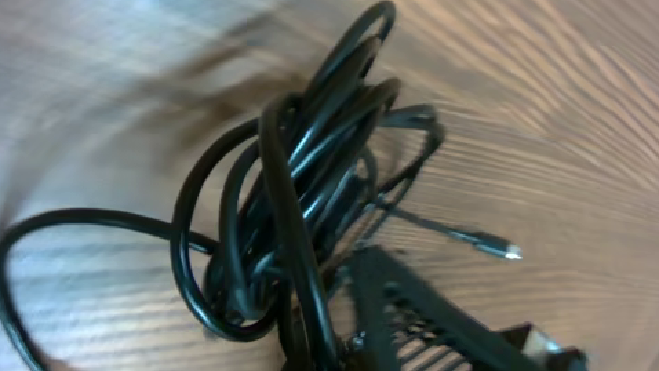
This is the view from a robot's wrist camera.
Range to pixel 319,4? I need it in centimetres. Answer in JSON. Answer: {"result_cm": 18.9}
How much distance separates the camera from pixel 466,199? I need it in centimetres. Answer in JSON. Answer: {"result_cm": 28.4}
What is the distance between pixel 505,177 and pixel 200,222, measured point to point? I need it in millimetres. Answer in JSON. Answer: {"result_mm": 201}
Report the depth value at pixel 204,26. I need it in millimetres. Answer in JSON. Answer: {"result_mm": 169}
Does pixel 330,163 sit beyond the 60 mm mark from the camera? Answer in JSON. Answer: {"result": true}
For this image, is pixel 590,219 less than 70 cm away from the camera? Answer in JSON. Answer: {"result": true}
